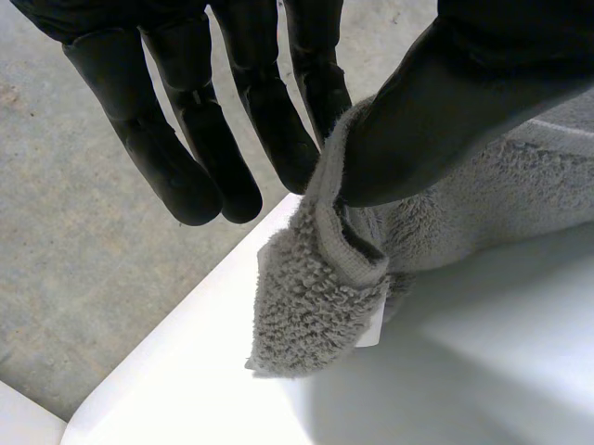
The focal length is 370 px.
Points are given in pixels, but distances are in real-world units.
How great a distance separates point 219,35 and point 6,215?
17.89 inches

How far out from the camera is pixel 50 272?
22.71 inches

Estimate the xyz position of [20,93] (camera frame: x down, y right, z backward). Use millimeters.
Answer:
(-200, -417, -544)

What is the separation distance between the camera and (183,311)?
23.44 inches

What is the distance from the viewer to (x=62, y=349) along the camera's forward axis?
0.591 m

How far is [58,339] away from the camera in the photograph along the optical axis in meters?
0.587

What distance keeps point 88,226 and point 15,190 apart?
0.370ft

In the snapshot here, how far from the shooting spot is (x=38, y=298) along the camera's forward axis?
1.881 feet

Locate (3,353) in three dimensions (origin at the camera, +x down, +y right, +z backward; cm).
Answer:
(19.9, -45.8, -56.1)

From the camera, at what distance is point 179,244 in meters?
0.647

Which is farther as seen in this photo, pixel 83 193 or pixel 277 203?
pixel 277 203

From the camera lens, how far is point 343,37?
736 millimetres

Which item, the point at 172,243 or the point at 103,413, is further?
the point at 172,243

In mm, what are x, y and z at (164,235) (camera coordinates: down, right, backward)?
(16, -233, -636)

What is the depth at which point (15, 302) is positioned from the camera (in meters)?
0.562

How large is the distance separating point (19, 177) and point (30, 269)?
143 millimetres

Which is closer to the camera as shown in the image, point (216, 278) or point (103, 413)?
point (103, 413)

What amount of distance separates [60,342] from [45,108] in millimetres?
373

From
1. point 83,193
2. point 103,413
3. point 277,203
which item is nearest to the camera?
point 103,413

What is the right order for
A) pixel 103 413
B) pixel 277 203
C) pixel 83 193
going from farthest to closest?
pixel 277 203 > pixel 83 193 > pixel 103 413

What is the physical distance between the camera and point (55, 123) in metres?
0.563

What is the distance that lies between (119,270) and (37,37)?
1.243 feet

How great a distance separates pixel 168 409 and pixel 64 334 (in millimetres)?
338
